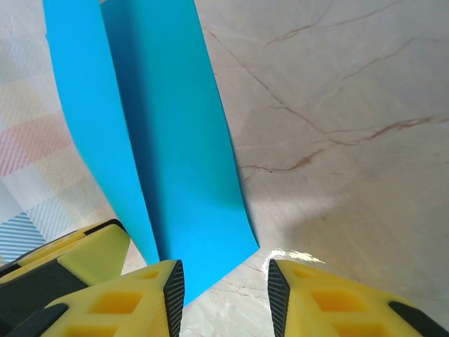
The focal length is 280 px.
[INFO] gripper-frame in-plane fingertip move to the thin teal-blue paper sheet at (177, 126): 1.7 cm left and 4.3 cm up.
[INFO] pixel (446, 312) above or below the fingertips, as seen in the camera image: Below.
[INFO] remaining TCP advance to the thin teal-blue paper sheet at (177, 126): 2.5 cm.
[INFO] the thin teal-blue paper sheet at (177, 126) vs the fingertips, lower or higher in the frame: Higher.
